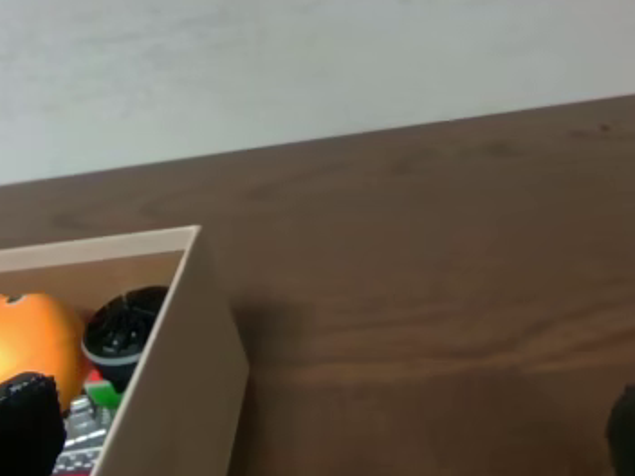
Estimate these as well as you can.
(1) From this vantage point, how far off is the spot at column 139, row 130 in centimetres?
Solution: 62.3 centimetres.
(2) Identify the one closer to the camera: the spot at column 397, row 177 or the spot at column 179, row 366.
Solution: The spot at column 179, row 366.
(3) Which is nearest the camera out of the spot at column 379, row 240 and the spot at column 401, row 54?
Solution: The spot at column 379, row 240.
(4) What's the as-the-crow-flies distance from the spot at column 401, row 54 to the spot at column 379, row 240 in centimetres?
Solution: 22.4 centimetres.
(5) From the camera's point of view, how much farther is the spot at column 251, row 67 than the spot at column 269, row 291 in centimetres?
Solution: 16.8 centimetres.
